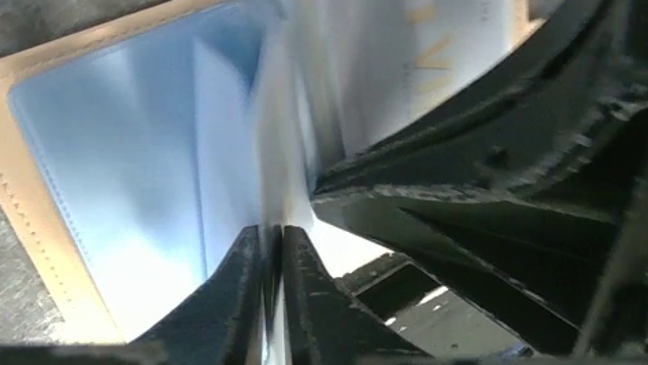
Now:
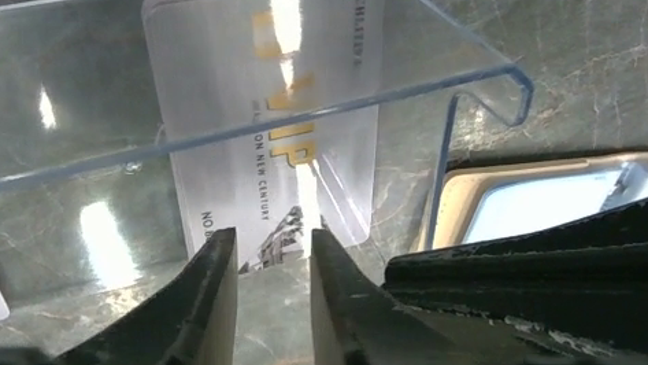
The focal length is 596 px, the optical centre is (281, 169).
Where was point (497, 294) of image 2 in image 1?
moved
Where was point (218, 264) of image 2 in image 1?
on the gripper
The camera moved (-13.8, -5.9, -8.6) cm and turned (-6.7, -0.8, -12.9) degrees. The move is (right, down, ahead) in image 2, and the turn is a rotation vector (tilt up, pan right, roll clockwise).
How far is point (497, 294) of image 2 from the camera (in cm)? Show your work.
Same point in image 1: it moved, so can't triangulate
Estimated depth ≈ 11.9 cm
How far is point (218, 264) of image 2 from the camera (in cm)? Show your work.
Same point in image 1: it moves with the camera, so can't triangulate
Estimated depth ≈ 11.7 cm
